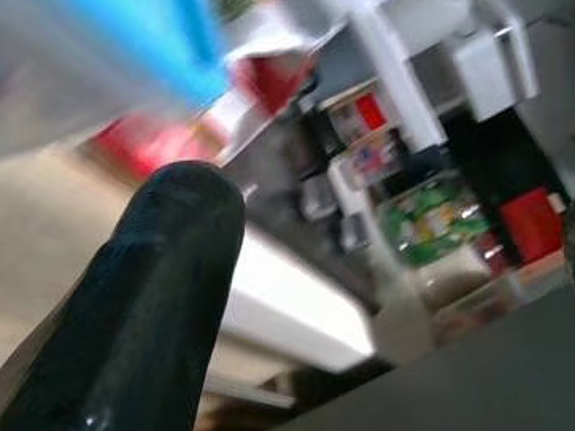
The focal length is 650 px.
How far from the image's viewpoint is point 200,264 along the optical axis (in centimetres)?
8.3

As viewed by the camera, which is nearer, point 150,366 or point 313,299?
point 150,366

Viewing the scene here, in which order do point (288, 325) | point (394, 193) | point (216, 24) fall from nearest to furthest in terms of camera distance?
point (216, 24), point (288, 325), point (394, 193)

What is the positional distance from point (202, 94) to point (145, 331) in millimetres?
115

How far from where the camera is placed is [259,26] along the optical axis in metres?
0.25

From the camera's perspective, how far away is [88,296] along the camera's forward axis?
0.07m

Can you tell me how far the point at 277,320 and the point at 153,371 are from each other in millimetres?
359

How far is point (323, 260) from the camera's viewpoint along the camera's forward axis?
0.51 m

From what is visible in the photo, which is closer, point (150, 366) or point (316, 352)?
point (150, 366)

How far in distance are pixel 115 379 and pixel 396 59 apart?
603 millimetres

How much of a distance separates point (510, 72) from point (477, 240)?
1.175 ft

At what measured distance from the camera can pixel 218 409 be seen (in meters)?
0.59

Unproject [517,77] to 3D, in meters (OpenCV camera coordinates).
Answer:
(0.409, -0.246, 1.109)

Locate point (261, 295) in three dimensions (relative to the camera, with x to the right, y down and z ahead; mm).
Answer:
(-15, 46, 388)

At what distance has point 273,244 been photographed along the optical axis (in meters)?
0.44

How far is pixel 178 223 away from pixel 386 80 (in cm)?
57.4

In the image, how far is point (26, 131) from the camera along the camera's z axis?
16.8 centimetres

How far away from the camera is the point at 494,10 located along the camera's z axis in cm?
102.3

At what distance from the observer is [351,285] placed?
0.55 metres

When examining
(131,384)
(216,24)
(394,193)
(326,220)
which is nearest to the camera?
(131,384)

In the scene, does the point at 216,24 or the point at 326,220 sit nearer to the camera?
the point at 216,24

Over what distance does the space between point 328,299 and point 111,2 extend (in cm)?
39.0

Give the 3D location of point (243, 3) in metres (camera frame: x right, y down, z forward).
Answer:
(-0.018, -0.084, 0.255)
